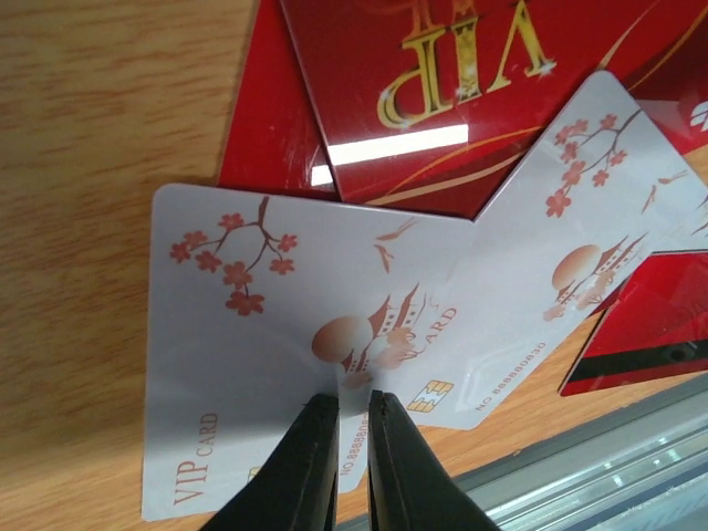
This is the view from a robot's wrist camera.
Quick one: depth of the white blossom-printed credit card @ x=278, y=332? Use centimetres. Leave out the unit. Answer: 7.8
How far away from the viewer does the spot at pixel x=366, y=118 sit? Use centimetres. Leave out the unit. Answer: 6.1
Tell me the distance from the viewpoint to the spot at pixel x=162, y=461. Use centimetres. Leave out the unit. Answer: 8.8
